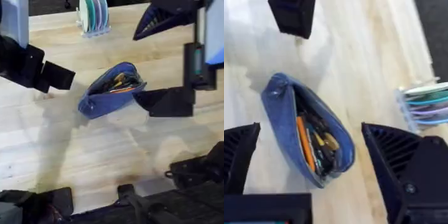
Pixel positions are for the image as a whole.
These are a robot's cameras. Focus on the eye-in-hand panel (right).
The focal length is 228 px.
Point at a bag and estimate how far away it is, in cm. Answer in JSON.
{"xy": [288, 118], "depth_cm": 41.3}
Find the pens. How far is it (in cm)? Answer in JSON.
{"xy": [315, 146], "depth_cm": 45.7}
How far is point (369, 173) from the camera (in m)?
0.520
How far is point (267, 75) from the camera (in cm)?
48.7
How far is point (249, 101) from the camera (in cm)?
46.2
